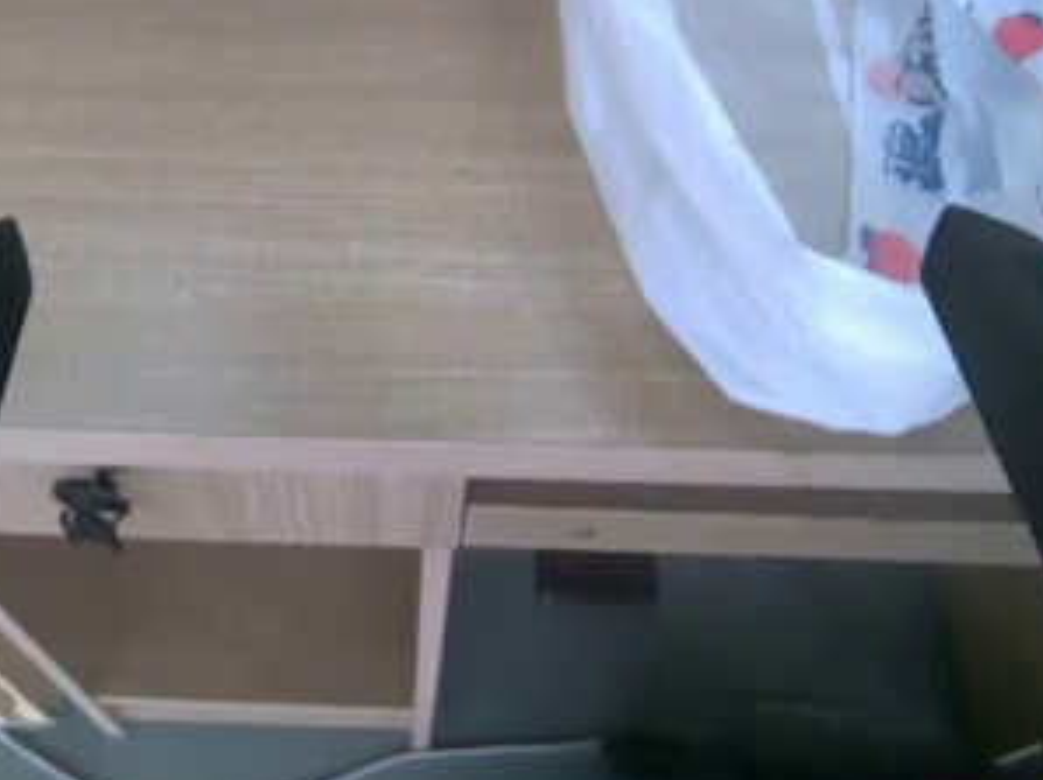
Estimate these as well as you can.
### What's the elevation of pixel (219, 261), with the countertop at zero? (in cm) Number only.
0

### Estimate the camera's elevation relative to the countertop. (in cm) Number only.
36

